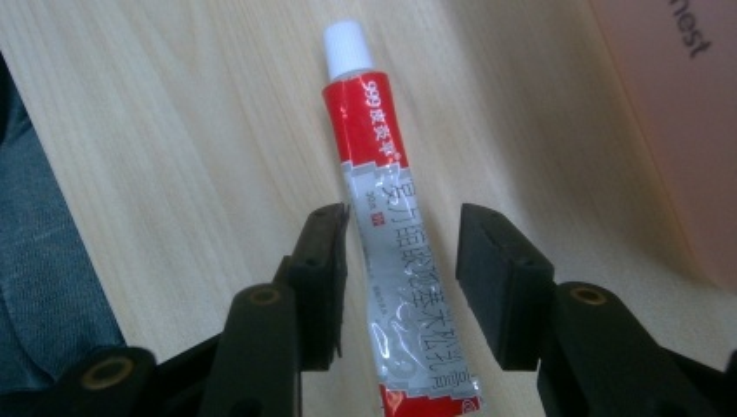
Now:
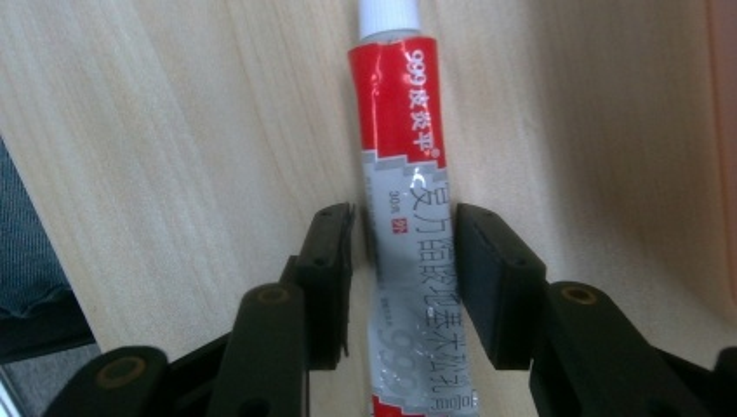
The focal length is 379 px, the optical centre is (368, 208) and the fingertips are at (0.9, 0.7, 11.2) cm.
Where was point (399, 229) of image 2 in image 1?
[378, 222]
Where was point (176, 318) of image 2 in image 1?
[201, 335]
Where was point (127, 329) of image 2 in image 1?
[161, 349]
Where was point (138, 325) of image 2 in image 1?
[170, 344]
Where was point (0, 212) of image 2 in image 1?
[52, 277]
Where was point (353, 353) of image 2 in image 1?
[349, 352]
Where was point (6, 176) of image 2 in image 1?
[63, 230]
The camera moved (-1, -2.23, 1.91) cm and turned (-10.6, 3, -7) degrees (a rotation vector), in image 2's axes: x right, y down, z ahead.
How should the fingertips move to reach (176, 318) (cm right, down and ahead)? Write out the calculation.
Same point in image 1: (201, 335)
Lens distortion: small
Without the rotation = (201, 335) rotated by (10.6, -3, 7) degrees = (174, 241)
Shift in y = 241 - 318 = -77 px
Pixels from centre = 241 - 208 = 33 px
Depth = (focal length * move down - pixels from centre * move ahead) / shift = (379 * (-2.23) - 33 * 1.91) / (-77) = (-845.17 - 63.03) / (-77) = -908.2 / (-77) = 11.8 cm
Right of the camera = (x - centre x) * depth / focal length = (176 - 368) * 11.8 / 379 = -6.0 cm
Down from the camera = (y - centre y) * depth / focal length = (318 - 208) * 11.8 / 379 = 3.4 cm
From the fingertips = (right, down, depth) - fingertips = (-6.0, 3.4, 11.8) - (0.9, 0.7, 11.2) = (-6.9, 2.7, 0.6) cm
Between the fingers? no
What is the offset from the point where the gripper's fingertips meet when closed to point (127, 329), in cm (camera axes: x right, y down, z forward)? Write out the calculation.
Same point in image 1: (161, 349)
Lens distortion: small
Without the rotation = (161, 349) rotated by (10.6, -3, 7) degrees = (133, 250)
Shift in y = 250 - 329 = -79 px
Pixels from centre = 250 - 208 = 42 px
Depth = (focal length * move down - pixels from centre * move ahead) / shift = (379 * (-2.23) - 42 * 1.91) / (-79) = (-845.17 - 80.22) / (-79) = -925.39 / (-79) = 11.7 cm
Right of the camera = (x - centre x) * depth / focal length = (127 - 368) * 11.7 / 379 = -7.4 cm
Down from the camera = (y - centre y) * depth / focal length = (329 - 208) * 11.7 / 379 = 3.7 cm
From the fingertips = (right, down, depth) - fingertips = (-7.4, 3.7, 11.7) - (0.9, 0.7, 11.2) = (-8.3, 3.0, 0.5) cm
Between the fingers? no
